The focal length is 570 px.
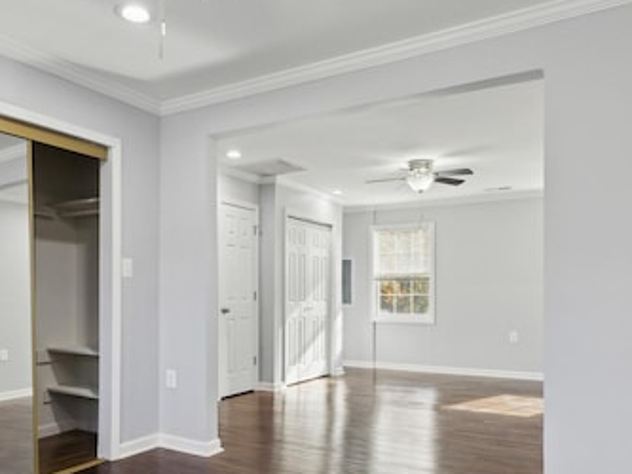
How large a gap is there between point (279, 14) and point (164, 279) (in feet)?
6.69

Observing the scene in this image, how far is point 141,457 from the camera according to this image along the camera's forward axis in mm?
3672

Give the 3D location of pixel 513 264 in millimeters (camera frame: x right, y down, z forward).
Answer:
(2638, 400, 7794)

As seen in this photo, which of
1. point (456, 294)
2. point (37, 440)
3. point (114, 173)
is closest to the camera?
point (37, 440)

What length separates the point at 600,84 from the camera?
9.21 feet

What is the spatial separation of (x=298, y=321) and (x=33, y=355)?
425 centimetres

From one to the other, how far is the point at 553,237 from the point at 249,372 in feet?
14.5

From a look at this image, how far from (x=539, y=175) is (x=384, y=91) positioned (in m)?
3.92

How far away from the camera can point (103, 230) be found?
3.76 m

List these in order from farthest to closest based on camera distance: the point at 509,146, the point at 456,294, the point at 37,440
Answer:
the point at 456,294 > the point at 509,146 > the point at 37,440

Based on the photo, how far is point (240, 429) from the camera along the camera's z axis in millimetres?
4560

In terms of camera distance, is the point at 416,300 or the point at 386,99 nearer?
the point at 386,99

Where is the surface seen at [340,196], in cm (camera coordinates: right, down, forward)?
(32, -53, 799)

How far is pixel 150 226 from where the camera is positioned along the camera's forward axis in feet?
13.4

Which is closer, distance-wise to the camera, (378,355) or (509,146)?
(509,146)

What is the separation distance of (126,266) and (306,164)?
2739mm

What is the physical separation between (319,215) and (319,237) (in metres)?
0.31

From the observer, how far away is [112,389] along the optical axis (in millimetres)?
3627

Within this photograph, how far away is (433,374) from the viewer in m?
7.88

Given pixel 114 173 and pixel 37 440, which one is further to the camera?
pixel 114 173

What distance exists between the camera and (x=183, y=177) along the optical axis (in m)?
4.11

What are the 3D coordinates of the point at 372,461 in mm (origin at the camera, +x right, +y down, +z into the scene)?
(378, 1511, 3684)

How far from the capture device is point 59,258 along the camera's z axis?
3.72m
